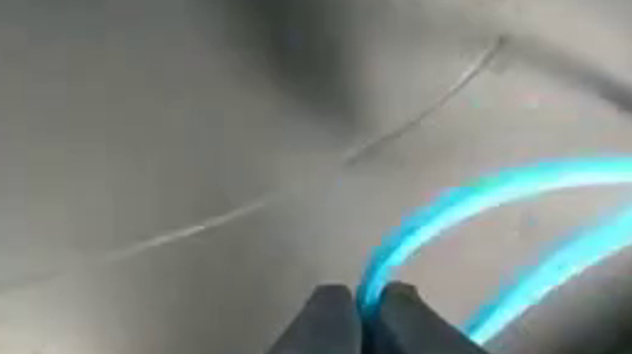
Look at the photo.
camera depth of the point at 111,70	13 centimetres
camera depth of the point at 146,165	15 centimetres
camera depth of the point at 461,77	14 centimetres
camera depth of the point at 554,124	15 centimetres
